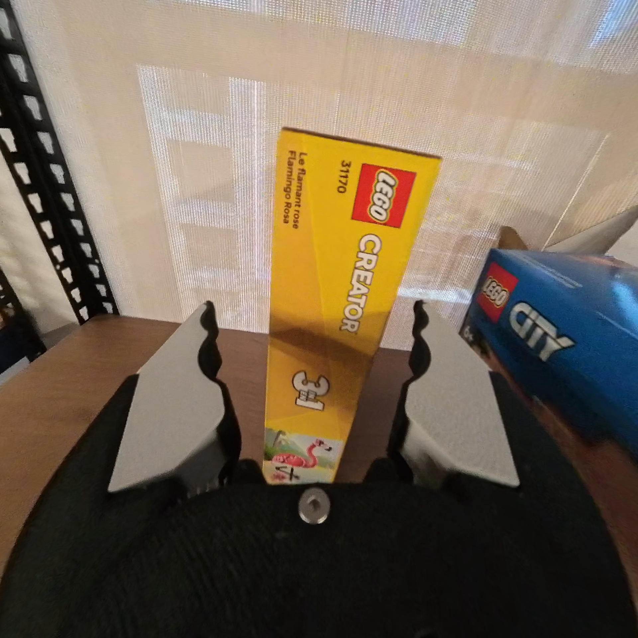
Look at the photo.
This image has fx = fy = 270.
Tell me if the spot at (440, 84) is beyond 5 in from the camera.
yes
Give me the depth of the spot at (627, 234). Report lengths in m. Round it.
Roughly 0.26 m from the viewpoint.
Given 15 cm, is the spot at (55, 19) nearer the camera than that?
no
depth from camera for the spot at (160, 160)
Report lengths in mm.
Roughly 301 mm.
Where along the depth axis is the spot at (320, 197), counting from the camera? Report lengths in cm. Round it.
About 11 cm.
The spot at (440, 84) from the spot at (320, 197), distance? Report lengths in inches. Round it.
~11 in
